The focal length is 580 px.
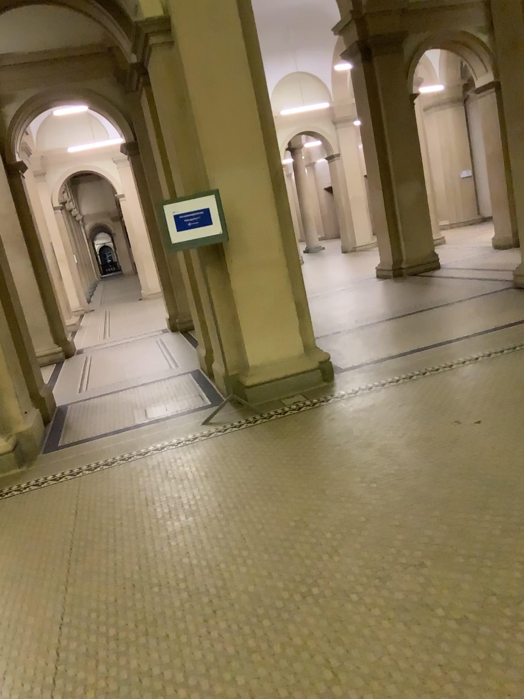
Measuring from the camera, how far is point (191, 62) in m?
4.59

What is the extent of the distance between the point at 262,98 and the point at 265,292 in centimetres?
163

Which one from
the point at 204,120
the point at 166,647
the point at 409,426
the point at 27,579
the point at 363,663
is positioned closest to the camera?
the point at 363,663

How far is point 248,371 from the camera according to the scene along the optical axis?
495cm

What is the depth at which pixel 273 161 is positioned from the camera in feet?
16.2

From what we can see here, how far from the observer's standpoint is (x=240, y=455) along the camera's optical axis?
392cm

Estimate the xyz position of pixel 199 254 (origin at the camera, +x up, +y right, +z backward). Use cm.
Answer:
(75, -52, -492)

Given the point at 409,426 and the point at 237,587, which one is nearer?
the point at 237,587

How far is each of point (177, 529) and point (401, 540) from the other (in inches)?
46.6

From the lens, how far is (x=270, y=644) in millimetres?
2092

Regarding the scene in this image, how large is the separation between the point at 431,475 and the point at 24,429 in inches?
131

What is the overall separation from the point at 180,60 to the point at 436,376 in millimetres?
3246

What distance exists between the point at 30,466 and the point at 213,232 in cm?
234

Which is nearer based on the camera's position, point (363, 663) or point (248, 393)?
point (363, 663)

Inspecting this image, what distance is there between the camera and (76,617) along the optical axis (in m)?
2.48

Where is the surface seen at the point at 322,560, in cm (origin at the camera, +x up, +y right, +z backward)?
(-95, 27, -253)

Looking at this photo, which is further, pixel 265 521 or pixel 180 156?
pixel 180 156

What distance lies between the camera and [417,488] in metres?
2.96

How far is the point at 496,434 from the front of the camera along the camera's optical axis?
11.1ft

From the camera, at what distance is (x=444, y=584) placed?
221cm

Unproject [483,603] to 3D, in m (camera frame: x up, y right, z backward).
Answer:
(-0.94, 0.80, -2.07)

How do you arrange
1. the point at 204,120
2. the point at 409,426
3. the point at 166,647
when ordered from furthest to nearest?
1. the point at 204,120
2. the point at 409,426
3. the point at 166,647

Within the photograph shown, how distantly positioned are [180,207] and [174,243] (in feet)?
0.93
